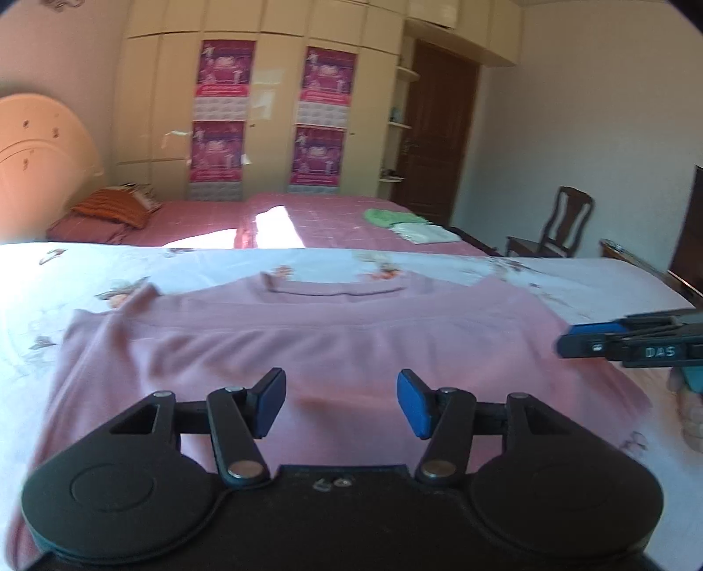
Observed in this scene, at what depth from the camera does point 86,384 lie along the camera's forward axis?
0.167 meters

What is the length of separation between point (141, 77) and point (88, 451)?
8.067ft

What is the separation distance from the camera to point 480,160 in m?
3.004

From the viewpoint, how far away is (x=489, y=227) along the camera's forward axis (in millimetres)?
3035

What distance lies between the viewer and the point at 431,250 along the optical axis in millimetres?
1255

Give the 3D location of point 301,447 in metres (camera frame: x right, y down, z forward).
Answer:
(-0.023, 0.082, 0.165)

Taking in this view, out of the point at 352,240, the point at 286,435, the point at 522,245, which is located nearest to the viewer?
the point at 286,435

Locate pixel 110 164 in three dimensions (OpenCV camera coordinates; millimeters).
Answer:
(-1590, -908, 1681)

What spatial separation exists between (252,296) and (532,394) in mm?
261

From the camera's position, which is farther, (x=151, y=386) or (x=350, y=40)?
(x=350, y=40)

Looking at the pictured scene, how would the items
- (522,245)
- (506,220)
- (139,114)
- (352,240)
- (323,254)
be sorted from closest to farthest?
(323,254) < (352,240) < (139,114) < (522,245) < (506,220)

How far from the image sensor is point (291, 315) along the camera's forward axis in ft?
0.924

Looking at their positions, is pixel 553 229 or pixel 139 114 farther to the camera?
pixel 553 229

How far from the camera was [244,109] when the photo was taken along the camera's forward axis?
1.905 m

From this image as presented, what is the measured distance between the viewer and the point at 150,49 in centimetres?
141.1

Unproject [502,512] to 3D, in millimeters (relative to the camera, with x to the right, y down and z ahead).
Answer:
(28, 38, 44)

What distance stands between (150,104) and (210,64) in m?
0.487

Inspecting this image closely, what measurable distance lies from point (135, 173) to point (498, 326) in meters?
2.390

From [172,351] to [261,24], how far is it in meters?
2.392

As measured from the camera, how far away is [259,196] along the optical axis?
1.762 metres

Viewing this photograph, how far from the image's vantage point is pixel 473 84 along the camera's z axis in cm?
269.6

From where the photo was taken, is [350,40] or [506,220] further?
[506,220]

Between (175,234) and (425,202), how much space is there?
8.651 ft
